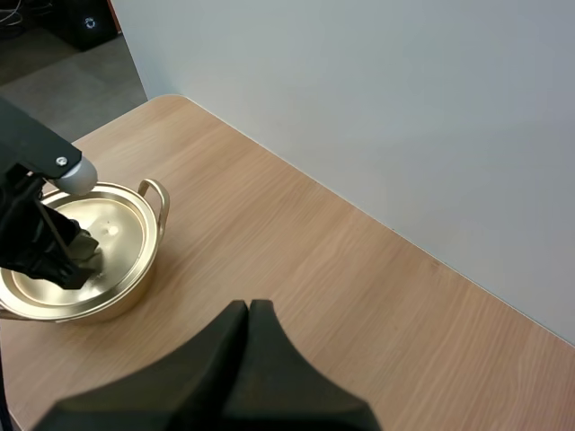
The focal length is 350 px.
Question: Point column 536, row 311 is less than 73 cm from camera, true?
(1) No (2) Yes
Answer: (2)

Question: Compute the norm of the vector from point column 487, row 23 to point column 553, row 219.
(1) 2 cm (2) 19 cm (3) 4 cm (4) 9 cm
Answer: (2)

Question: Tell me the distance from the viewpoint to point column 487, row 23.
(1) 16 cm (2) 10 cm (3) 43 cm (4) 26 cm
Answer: (4)

